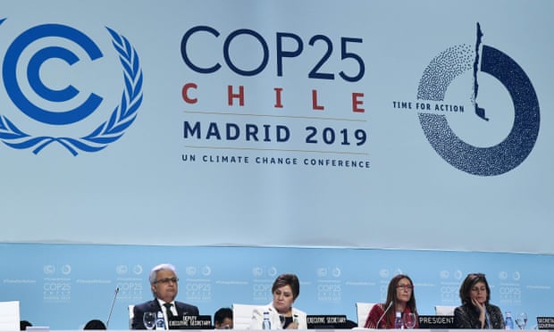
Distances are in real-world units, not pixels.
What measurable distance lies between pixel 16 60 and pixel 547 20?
14.7ft

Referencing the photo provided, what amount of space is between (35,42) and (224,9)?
4.89 feet

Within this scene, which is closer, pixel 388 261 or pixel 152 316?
pixel 152 316

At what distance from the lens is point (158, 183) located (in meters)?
6.87

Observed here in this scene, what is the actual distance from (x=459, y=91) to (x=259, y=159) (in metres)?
1.83

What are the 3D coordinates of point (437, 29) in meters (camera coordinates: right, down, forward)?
(1.34, -1.14, 7.65)

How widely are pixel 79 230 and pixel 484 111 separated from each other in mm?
3459

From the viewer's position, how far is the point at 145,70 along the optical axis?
6980mm

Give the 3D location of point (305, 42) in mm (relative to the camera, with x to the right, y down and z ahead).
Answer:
(226, -992, 7316)

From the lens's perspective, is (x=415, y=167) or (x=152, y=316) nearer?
(x=152, y=316)

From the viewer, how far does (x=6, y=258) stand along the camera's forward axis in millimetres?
6578

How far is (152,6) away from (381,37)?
6.16ft

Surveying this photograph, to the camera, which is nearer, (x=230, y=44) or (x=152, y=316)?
(x=152, y=316)

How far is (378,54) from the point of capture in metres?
7.47

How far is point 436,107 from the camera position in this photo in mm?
7535

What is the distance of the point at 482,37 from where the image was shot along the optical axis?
7.76m

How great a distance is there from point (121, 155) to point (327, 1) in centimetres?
211

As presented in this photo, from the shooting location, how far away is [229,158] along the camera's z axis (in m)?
7.04

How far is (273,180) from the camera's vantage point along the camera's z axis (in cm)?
709

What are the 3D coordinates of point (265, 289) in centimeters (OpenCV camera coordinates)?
(-9, 95, 704)

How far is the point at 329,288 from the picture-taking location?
7.14 metres
